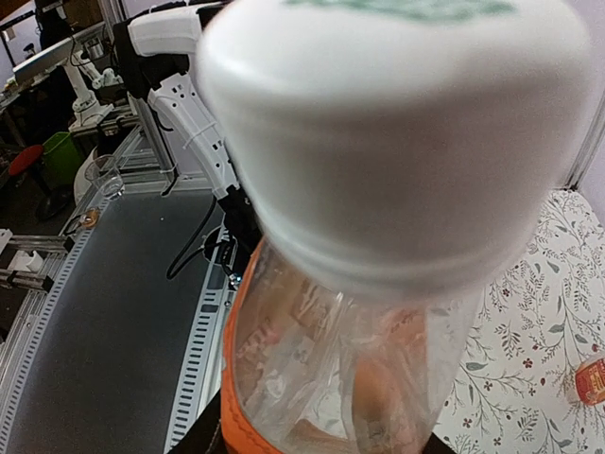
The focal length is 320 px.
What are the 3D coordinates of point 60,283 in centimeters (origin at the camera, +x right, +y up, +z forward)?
(-52.1, -12.4, 54.5)

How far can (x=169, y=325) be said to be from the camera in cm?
47.5

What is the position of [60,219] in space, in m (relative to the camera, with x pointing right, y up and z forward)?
(-1.815, 0.039, 1.938)

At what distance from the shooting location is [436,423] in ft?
1.112

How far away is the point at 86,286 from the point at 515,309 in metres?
0.785

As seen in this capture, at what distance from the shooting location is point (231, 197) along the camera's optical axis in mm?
444

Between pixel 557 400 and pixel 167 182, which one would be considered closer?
pixel 557 400

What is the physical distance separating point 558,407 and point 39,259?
104.8 cm

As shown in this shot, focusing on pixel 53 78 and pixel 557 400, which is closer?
pixel 557 400

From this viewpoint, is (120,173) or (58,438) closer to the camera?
(58,438)

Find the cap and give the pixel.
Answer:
(397, 142)

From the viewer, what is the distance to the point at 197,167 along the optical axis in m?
0.723

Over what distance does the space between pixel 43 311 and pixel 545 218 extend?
42.14 inches

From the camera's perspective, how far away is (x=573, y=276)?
45.1cm

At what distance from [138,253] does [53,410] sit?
0.348 meters

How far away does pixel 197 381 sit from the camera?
0.410 metres

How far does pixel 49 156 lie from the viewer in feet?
6.444

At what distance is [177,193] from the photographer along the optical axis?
697mm
